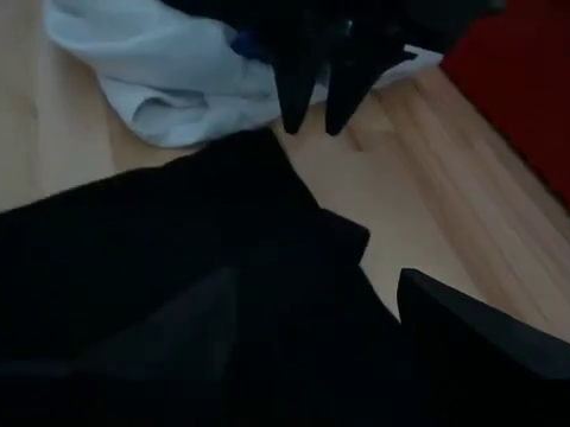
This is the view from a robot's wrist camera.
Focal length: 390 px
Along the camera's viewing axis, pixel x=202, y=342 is 7 cm out.
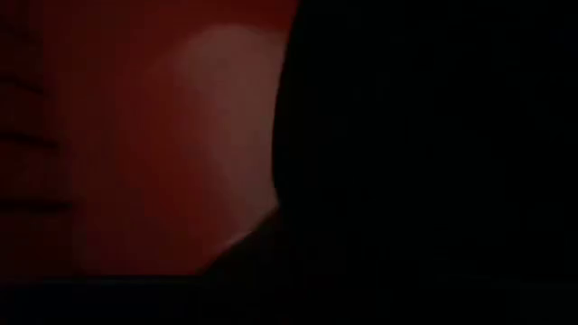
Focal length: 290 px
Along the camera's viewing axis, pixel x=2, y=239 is 9 cm out.
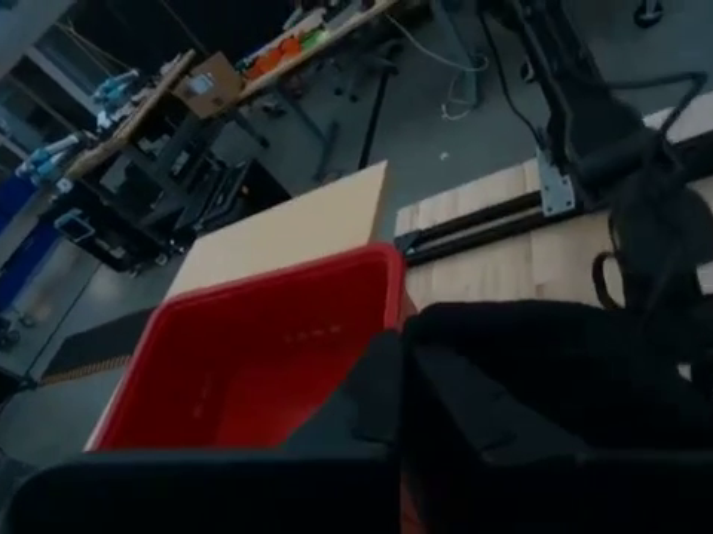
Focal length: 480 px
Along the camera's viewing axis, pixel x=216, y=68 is 289 cm out.
